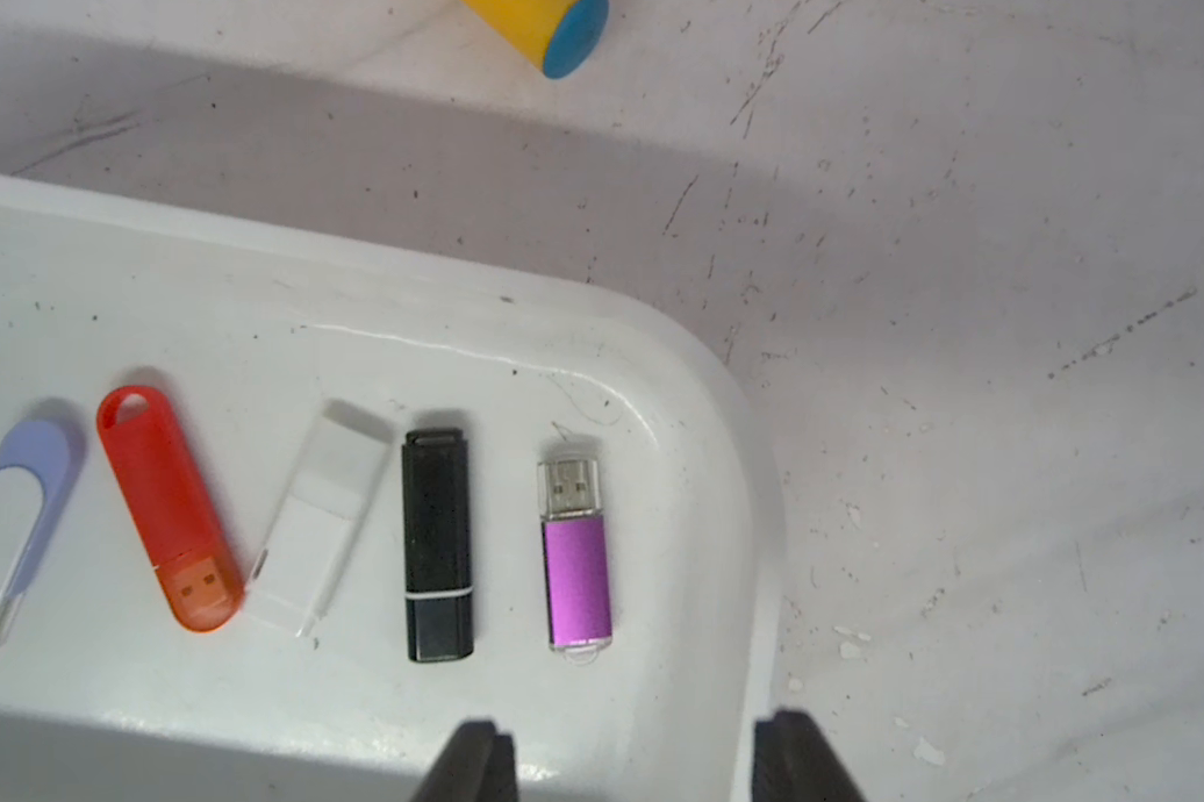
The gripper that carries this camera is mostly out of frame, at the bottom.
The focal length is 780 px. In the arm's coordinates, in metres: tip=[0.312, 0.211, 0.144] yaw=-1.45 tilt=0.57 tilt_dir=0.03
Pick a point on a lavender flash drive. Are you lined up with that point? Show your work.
Lavender flash drive: at (577, 573)
Spot straight below the gripper: (609, 560)
Offset right in the image ≈ -0.008 m
Offset up in the image ≈ -0.002 m
Image right, in the arm's axes = (cos(yaw), sin(yaw)) = (cos(-1.45), sin(-1.45)) = (0.121, -0.993)
Image up, in the arm's axes = (-sin(yaw), cos(yaw)) = (0.993, 0.121)
Move = offset right × image right + offset up × image up = -0.008 × (0.121, -0.993) + (-0.002) × (0.993, 0.121) = (-0.003, 0.008) m
New position = tip + move = (0.312, 0.211) + (-0.003, 0.008) = (0.309, 0.219) m
Length of the move = √((-0.003)² + 0.008²) = 0.009 m
Lined up (within 0.02 m)? 0.009 < 0.02, so yes
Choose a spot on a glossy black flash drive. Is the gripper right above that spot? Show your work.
Glossy black flash drive: at (437, 477)
Spot straight below the gripper: (609, 560)
Offset right in the image ≈ -0.047 m
Offset up in the image ≈ 0.023 m
Image right, in the arm's axes = (cos(yaw), sin(yaw)) = (cos(-1.45), sin(-1.45)) = (0.121, -0.993)
Image up, in the arm's axes = (-sin(yaw), cos(yaw)) = (0.993, 0.121)
Move = offset right × image right + offset up × image up = -0.047 × (0.121, -0.993) + 0.023 × (0.993, 0.121) = (0.017, 0.049) m
New position = tip + move = (0.312, 0.211) + (0.017, 0.049) = (0.329, 0.260) m
Length of the move = √(0.017² + 0.049²) = 0.052 m
Lined up (within 0.02 m)? 0.052 ≥ 0.02, so no
